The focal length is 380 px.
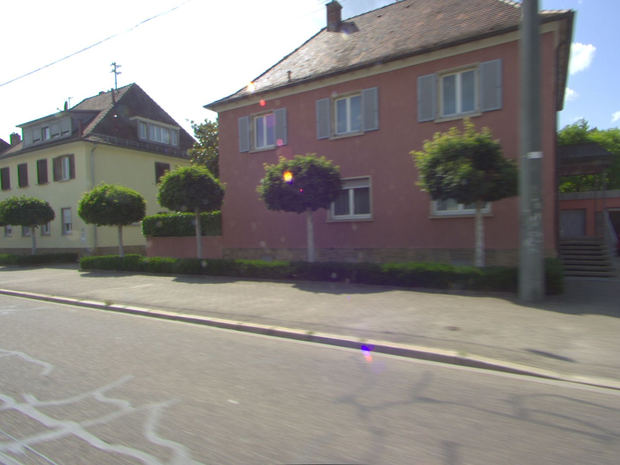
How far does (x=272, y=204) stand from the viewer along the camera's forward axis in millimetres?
11341

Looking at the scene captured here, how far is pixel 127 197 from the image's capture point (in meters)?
16.1

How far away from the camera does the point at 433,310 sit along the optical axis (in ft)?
22.7

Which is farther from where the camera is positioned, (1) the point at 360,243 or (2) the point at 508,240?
(1) the point at 360,243

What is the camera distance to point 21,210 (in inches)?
791

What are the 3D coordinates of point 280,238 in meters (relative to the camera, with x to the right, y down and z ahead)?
(-1.17, 0.21, 15.21)

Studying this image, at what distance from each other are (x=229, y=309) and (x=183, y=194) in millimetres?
6855

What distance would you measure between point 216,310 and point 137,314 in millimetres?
1715

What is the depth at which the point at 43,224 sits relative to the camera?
25258 millimetres

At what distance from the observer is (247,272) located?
11.6m

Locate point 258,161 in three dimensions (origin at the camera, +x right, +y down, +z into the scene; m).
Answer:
(-2.09, -2.82, 15.75)

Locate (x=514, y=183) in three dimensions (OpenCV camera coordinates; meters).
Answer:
(4.51, -1.05, 8.25)

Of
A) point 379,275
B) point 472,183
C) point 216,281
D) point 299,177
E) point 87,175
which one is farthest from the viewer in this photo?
point 87,175

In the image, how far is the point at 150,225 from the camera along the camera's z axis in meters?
19.2

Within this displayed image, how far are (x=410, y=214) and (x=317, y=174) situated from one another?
11.6 ft

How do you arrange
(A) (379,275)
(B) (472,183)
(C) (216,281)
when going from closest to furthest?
(B) (472,183) < (A) (379,275) < (C) (216,281)

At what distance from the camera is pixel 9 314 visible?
8.03m

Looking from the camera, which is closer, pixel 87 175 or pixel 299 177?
pixel 299 177

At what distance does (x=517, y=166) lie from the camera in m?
9.01

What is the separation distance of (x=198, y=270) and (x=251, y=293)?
411 centimetres

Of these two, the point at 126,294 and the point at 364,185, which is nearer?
the point at 126,294

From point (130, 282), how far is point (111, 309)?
12.2ft

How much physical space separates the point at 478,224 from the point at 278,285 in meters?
5.36
